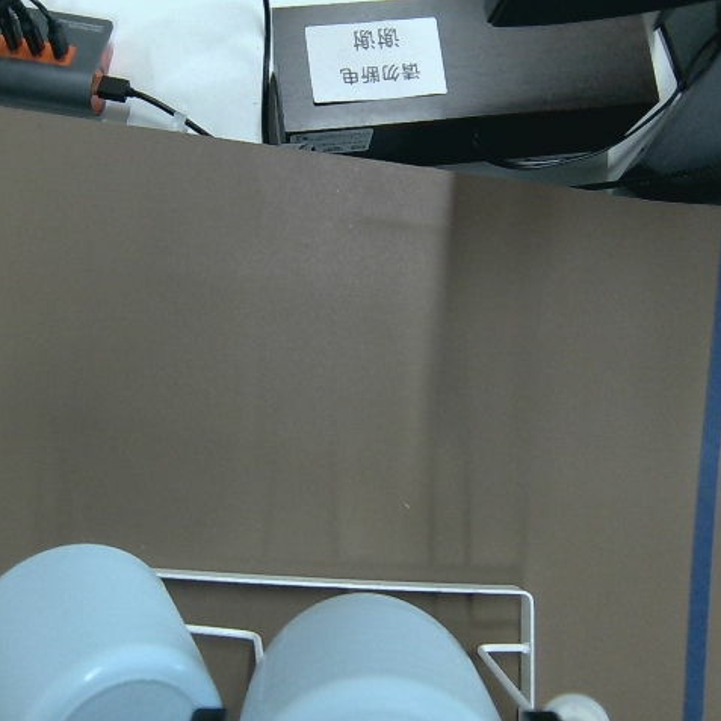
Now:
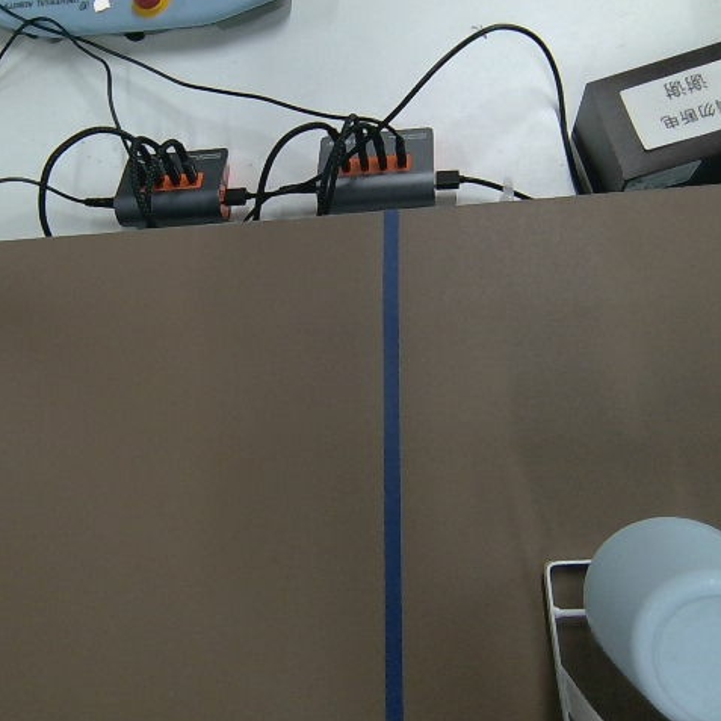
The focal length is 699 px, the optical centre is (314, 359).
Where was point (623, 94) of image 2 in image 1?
[308, 31]
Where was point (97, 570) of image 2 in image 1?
out of view
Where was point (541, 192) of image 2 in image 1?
[225, 130]
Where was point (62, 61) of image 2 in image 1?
out of view
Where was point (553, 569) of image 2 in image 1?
hidden
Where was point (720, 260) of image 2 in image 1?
[338, 246]
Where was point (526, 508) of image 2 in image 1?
[54, 497]
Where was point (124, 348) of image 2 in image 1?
out of view
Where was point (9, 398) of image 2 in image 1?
out of view
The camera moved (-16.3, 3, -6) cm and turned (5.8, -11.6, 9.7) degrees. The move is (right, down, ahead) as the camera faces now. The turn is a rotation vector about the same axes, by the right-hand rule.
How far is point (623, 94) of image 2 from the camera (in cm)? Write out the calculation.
Same point in image 1: (308, 31)
Lens distortion: small
Without the rotation = (308, 31) rotated by (-5.8, 11.6, -9.7) degrees = (400, 104)
Parallax in x = 400 − 623 = -223 px
Pixels from centre = 400 − 314 = 86 px
Depth = (focal length × move right − pixels from centre × move ahead) ÷ parallax = (699 × (-16.3) − 86 × (-6)) ÷ (-223) = (-11393.7 − (-516)) ÷ (-223) = -10877.7 ÷ (-223) = 48.8 cm
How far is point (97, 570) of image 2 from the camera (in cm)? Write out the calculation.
Same point in image 1: out of view, so can't triangulate
Estimated depth ≈ 44.7 cm
